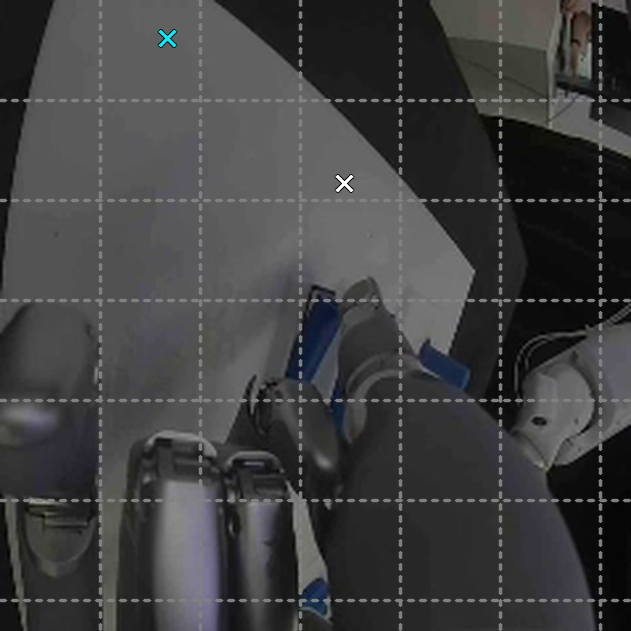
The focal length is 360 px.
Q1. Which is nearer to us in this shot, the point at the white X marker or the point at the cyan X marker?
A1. the point at the cyan X marker

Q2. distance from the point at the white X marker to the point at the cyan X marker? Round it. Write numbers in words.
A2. ten centimetres

